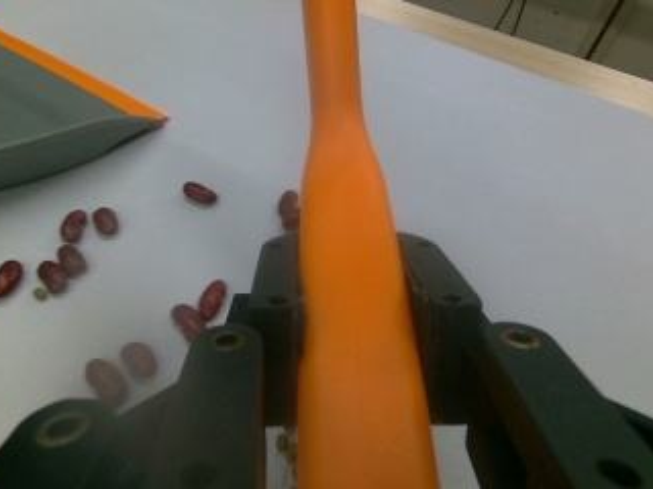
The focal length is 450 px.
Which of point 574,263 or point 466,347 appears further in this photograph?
point 574,263

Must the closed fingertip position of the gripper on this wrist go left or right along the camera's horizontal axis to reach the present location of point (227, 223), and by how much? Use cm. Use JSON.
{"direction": "left", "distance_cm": 4.6}

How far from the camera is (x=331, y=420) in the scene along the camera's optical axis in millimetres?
68

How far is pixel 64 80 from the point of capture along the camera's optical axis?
231 mm

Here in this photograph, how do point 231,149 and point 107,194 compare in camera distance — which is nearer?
point 107,194

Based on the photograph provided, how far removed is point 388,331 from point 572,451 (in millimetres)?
34

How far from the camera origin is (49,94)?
22.3cm

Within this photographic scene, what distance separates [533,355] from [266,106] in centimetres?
21.1

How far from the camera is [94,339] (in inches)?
5.77

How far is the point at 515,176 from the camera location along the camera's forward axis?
22.8 centimetres

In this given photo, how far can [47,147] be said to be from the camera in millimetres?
176

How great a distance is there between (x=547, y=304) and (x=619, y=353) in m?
0.028

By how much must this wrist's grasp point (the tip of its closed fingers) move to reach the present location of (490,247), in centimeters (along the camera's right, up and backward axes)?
(6.7, 0.5, -8.2)

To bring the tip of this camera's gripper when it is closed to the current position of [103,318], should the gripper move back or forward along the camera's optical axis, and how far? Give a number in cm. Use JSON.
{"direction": "forward", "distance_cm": 3.9}

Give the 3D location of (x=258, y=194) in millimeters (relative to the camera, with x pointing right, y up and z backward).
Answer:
(-31, 23, -200)

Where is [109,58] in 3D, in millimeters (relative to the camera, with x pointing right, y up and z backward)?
(-132, 114, -262)

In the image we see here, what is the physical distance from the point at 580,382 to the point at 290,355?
0.042 m

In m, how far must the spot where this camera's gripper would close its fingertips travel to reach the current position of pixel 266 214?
0.087

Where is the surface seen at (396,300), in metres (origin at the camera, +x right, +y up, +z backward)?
(0.013, -0.010, -0.082)

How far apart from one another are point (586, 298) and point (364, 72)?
7.12 inches

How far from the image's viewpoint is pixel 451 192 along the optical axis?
21.4cm

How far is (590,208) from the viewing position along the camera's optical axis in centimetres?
21.8

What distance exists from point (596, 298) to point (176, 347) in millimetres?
164

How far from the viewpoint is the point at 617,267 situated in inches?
7.68

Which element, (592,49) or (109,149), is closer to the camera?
(109,149)

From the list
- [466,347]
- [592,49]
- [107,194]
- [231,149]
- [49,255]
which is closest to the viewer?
[466,347]

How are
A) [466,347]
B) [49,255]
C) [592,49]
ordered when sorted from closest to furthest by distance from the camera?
[466,347], [49,255], [592,49]
